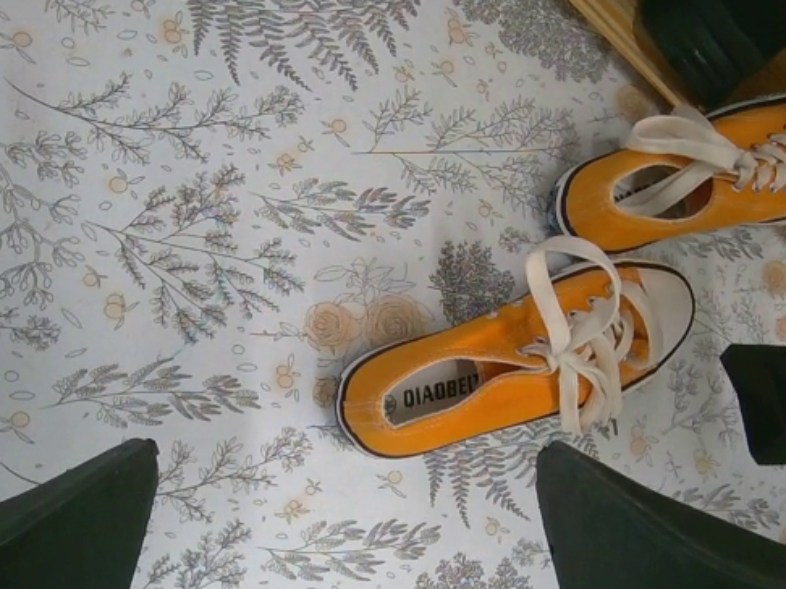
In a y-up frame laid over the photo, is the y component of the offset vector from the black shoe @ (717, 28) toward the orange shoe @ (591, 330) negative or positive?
Negative
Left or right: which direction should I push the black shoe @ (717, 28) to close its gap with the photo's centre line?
Left
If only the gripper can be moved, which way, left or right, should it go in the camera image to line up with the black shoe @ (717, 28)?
Right
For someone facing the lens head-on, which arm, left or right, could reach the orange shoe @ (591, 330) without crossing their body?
Left
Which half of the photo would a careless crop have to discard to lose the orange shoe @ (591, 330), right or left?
Right
